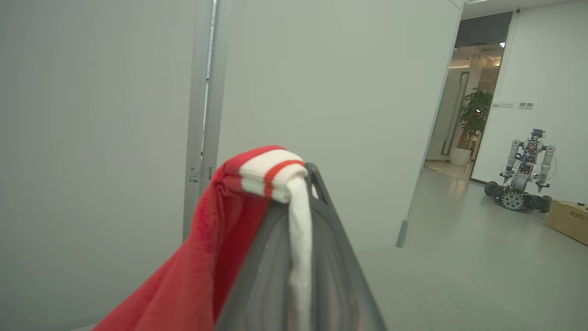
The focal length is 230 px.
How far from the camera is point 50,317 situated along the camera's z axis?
44.4 cm

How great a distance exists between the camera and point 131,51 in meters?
0.394

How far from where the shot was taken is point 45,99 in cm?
35.6

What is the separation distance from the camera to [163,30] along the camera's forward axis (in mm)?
407

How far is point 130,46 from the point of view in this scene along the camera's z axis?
0.392 metres

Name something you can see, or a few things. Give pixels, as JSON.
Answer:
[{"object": "glossy grey floor", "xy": [460, 267]}]

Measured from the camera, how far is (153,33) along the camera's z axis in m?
0.402

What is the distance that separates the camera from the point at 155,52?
0.413m
